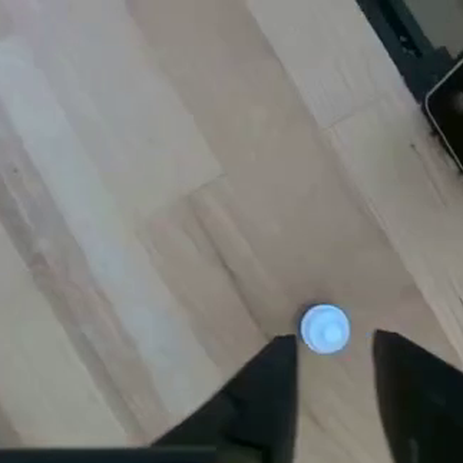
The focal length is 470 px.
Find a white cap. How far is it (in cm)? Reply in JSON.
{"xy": [324, 321], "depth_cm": 16.1}
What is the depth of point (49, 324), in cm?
19.6
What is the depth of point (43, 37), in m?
0.20
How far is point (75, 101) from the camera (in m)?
0.20
